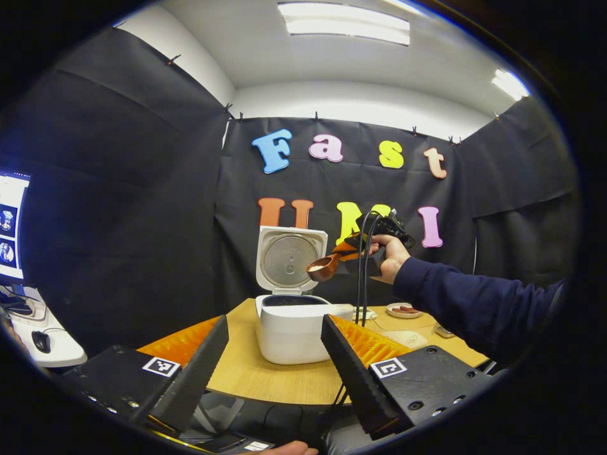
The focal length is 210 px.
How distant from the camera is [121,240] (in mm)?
540

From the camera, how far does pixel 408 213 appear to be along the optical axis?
3.753 ft

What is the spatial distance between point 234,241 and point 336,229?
1.929 ft

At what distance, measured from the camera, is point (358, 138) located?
1.230 metres

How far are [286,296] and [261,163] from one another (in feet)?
3.094

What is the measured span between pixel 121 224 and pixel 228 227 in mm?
628

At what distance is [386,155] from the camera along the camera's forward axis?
1210 millimetres

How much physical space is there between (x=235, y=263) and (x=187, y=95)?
3.817 feet

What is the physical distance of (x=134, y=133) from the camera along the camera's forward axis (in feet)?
1.696

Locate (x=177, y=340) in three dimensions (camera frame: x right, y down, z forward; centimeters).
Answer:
(-7.4, 7.8, 8.5)

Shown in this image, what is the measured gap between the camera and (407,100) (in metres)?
1.606

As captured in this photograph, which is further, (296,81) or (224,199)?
(296,81)

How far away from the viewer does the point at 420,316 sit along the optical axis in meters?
0.739

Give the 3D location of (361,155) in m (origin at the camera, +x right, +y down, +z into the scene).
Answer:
(0.394, -0.540, 1.217)

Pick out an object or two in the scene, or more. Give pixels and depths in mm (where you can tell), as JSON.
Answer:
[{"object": "mouse", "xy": [40, 341]}, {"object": "white rice cooker", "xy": [291, 331], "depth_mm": 372}, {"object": "wooden spoon", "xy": [325, 266]}, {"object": "monitor", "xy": [0, 221]}]

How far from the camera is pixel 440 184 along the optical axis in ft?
3.627

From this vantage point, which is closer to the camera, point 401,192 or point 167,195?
point 167,195

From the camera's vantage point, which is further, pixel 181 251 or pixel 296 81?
pixel 296 81
